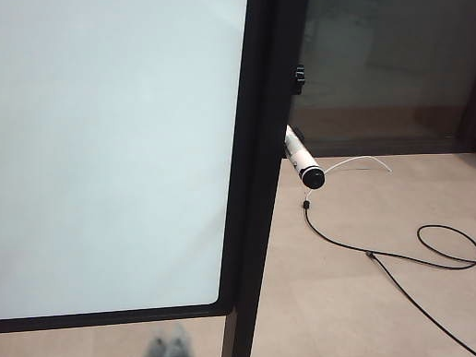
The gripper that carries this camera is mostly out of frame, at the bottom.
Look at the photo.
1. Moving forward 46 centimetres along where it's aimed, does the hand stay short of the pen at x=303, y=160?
no
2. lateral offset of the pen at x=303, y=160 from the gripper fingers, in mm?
73 right
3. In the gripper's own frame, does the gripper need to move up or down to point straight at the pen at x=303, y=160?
down
